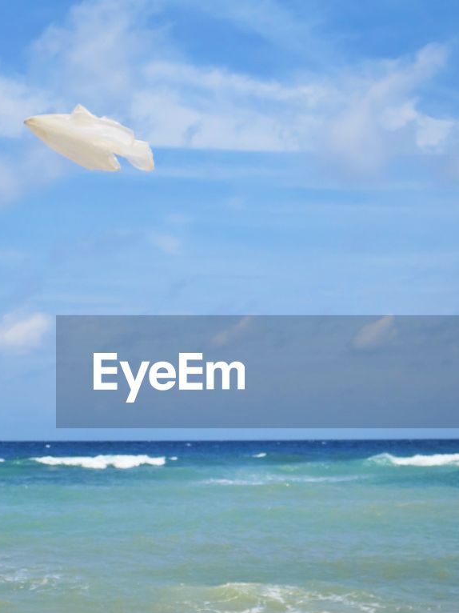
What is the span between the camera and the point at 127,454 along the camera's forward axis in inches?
2655

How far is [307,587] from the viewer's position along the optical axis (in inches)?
445

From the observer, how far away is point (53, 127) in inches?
155

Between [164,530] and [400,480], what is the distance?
17197 mm

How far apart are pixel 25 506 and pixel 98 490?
5.03 meters

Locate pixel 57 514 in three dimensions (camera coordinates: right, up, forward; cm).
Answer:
(-365, -444, 1918)

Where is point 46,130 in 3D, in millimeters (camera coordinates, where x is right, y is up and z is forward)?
(-780, 745, 3943)

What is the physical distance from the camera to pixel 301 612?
391 inches

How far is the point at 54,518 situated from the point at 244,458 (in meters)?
33.6

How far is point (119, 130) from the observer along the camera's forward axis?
12.9 feet

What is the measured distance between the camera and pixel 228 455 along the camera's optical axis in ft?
190

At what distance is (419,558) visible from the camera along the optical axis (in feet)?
44.0

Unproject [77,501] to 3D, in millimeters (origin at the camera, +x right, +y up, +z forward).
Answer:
(-3795, -4856, 22518)

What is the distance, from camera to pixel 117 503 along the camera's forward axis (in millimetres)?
21872

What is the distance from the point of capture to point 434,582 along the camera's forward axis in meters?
11.6

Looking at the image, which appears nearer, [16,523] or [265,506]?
[16,523]

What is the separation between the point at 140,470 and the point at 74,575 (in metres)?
26.1

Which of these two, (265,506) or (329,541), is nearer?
(329,541)

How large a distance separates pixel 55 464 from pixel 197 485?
15.4 meters

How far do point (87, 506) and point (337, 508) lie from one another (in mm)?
5745
